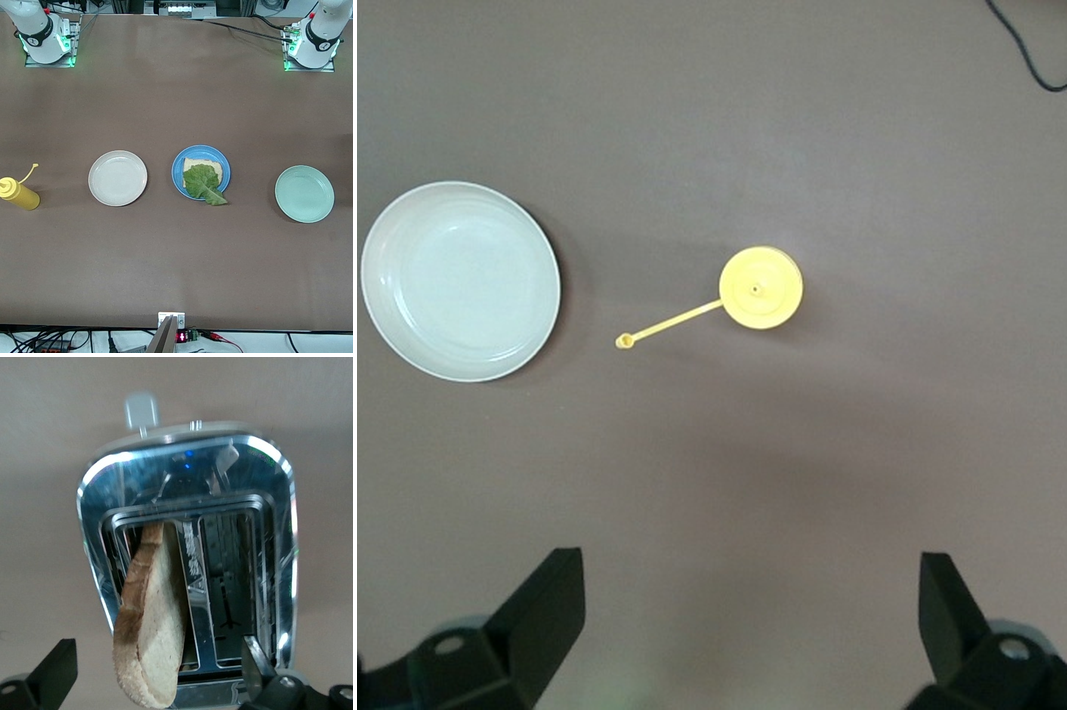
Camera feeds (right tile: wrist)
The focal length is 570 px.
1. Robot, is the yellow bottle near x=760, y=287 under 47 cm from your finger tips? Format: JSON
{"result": true}
